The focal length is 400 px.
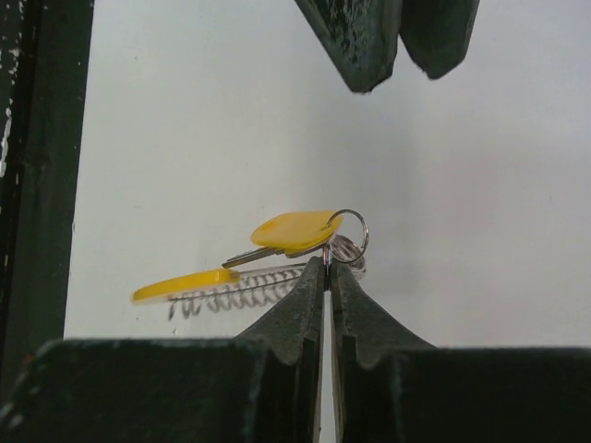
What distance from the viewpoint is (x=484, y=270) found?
42.1 cm

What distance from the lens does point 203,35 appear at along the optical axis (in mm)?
346

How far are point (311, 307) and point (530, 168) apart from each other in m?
0.49

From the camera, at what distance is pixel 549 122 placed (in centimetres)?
51.0

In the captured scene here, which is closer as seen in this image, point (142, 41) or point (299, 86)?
point (142, 41)

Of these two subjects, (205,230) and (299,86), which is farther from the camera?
(299,86)

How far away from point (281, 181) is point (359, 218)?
8.2 cm

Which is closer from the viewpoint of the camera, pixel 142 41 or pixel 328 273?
pixel 328 273

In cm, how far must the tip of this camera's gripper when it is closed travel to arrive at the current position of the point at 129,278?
19.6

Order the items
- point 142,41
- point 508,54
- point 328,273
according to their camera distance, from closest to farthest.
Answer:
point 328,273 → point 142,41 → point 508,54

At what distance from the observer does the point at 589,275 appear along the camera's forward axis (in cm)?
48.9

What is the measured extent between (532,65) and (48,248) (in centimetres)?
59.4

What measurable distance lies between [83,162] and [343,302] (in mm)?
263

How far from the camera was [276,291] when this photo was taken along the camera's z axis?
330mm

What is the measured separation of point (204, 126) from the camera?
33.3 centimetres

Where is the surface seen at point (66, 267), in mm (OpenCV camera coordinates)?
(-156, 31, 286)

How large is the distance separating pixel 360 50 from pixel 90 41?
29.7 cm

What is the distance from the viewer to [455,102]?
0.45m

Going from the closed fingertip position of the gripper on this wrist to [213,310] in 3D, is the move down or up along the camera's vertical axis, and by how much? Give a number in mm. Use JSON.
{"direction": "down", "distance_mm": 51}

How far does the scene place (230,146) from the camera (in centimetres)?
33.9

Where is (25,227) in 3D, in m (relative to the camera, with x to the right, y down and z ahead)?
(-0.179, 0.004, 0.281)

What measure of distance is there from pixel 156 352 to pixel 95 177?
298 mm

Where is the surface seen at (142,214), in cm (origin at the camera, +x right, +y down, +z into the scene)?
(-11.2, -0.5, 30.5)

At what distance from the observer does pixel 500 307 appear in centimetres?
42.1

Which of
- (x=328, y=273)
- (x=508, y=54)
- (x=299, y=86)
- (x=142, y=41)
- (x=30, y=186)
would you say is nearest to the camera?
(x=328, y=273)

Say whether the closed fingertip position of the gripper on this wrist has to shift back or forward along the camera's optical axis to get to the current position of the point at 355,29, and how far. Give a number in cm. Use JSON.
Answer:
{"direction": "back", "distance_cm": 6.1}

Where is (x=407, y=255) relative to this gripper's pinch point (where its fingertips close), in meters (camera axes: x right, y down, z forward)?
(0.100, 0.016, 0.238)
